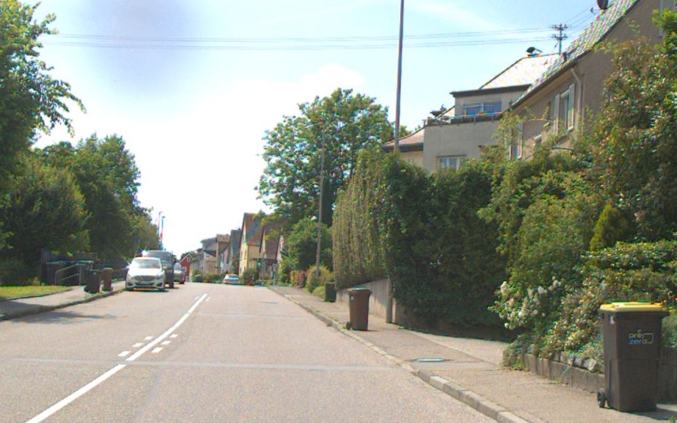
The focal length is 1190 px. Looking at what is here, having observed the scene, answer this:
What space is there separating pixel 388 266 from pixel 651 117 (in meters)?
14.3

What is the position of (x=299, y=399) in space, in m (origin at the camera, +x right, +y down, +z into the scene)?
(-0.45, 2.13, 13.95)

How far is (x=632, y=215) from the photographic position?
54.8 ft

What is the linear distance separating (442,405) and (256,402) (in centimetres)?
213

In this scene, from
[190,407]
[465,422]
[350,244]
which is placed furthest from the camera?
[350,244]

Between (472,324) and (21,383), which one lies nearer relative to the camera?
(21,383)

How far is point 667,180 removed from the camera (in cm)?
1583

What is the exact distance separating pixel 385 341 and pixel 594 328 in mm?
9238

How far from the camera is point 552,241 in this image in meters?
17.1

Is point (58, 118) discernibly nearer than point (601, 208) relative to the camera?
No

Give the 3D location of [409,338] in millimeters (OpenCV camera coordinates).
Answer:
(1517, 2584, 25278)

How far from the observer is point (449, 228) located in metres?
29.6

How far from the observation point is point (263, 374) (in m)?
16.9

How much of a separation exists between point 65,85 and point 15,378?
20.5m

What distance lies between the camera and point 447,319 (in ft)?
96.8

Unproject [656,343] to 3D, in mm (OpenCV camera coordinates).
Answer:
(3276, 1299, 12145)

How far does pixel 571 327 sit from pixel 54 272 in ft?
137

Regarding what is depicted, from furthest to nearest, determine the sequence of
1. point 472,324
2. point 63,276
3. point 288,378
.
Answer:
point 63,276 → point 472,324 → point 288,378

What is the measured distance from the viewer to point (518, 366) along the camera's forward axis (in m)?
17.2

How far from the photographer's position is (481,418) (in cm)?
1237

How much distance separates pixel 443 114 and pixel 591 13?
2362 cm

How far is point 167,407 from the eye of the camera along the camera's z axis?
41.9ft

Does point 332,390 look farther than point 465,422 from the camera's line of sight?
Yes
